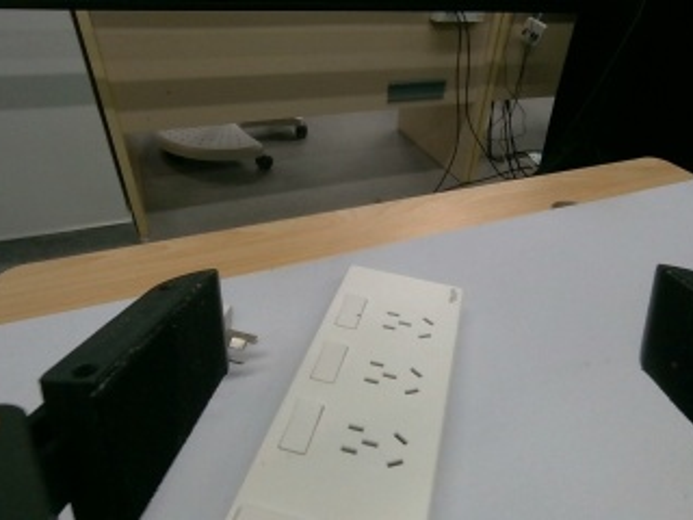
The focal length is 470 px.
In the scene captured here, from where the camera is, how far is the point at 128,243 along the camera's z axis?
1388 mm

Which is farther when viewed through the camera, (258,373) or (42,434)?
(258,373)

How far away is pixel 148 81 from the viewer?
1.223m

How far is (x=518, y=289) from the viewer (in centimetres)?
36.9

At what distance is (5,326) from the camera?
0.320 meters

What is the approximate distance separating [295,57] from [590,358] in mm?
1213

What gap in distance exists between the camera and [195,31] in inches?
47.14

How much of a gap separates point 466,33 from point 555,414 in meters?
1.425

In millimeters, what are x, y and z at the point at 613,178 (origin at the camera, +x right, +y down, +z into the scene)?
(344, -105, 578)

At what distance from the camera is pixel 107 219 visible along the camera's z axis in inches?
54.69

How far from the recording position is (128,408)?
0.223 feet

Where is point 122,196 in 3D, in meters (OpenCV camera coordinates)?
(-0.621, -0.178, 1.359)

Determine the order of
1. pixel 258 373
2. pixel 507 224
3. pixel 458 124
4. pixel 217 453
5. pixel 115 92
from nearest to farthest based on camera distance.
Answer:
pixel 217 453 < pixel 258 373 < pixel 507 224 < pixel 115 92 < pixel 458 124

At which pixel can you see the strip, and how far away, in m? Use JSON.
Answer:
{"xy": [362, 399], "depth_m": 0.254}

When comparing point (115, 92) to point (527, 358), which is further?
point (115, 92)

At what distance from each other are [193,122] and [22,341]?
1.110 m

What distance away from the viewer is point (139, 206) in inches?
55.20

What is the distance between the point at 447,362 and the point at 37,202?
134.9 cm
